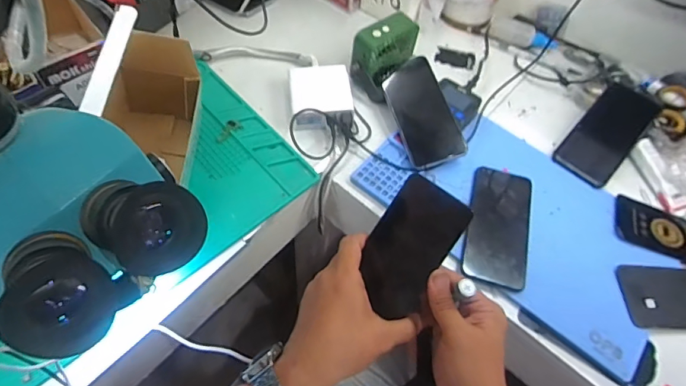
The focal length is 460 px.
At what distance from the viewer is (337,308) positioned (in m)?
0.414

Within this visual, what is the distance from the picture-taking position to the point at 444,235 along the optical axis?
0.454m

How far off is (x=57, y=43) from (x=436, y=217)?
1.997 feet

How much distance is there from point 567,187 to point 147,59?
557mm

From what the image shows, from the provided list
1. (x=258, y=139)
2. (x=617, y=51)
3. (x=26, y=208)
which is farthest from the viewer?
(x=617, y=51)

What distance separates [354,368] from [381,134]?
0.348m

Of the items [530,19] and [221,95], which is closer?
[221,95]

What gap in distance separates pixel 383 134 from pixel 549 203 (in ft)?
0.784

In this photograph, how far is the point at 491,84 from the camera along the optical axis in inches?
28.15

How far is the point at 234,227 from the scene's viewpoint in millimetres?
563

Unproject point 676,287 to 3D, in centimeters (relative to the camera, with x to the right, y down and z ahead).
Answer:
(39.4, 11.1, 55.6)

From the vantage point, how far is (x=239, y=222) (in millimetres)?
566

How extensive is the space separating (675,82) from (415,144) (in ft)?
1.427

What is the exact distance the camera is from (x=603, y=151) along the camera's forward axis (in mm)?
770

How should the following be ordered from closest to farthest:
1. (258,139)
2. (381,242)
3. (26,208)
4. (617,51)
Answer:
(26,208) < (381,242) < (258,139) < (617,51)

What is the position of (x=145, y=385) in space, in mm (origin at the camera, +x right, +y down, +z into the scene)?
(-438, 423, 1025)

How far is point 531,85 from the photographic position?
0.723 m

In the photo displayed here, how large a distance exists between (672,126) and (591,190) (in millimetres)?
176

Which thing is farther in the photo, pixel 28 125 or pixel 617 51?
pixel 617 51

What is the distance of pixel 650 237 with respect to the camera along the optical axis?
0.591m

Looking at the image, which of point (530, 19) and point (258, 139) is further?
point (530, 19)

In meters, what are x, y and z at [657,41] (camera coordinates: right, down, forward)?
(0.473, -0.229, 0.685)

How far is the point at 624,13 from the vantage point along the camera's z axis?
68.7 cm
